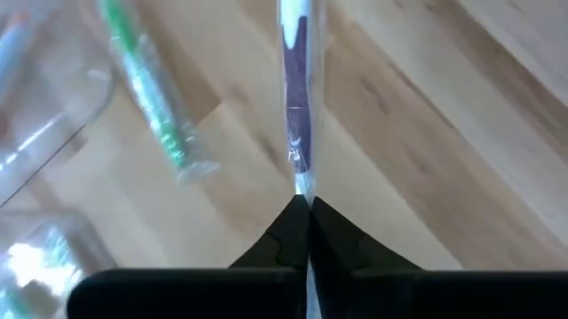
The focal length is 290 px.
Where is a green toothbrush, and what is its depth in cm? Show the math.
Location: (148, 91)
Opposite edges: (132, 89), (156, 78)
Apparent span = √((156 - 132)² + (89 - 78)²) = 26 px
Physical span ≈ 1.6 cm
Depth = focal length · physical span / apparent span = 290 · 1.6 / 26 = 17.8 cm
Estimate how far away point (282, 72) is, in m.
0.17
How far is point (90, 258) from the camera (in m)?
0.19
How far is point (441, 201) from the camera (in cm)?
14.8
